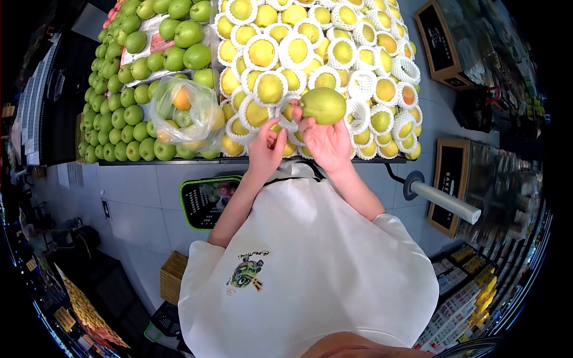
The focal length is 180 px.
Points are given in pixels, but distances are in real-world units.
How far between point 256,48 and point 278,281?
465 millimetres

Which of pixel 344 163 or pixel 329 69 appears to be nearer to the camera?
pixel 344 163

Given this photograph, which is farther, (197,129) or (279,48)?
(197,129)

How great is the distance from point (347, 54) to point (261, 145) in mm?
321

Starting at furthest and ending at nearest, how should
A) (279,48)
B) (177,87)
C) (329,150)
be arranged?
(177,87) > (279,48) > (329,150)

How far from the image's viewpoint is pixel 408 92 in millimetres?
411

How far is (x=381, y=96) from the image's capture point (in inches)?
16.79

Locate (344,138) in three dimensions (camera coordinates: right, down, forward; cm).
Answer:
(12.5, -5.6, 32.1)

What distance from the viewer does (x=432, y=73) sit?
1.156 meters

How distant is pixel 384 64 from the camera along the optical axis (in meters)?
0.391

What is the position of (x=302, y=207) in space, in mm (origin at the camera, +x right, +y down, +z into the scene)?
(52, 82, 371)

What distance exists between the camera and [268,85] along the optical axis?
1.240ft

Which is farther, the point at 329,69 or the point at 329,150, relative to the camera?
the point at 329,69

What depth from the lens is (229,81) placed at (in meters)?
0.462

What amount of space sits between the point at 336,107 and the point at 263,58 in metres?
0.246

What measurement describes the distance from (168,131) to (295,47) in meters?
0.380

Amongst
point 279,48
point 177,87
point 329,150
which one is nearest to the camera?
point 329,150

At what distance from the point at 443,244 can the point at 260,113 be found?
2.897 m

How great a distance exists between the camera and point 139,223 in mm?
1604

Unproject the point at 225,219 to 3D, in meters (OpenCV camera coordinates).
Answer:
(-0.125, 0.125, 0.423)

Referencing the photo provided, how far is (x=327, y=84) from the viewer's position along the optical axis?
0.399m

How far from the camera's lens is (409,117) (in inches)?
16.91

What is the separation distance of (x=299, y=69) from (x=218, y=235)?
451 mm
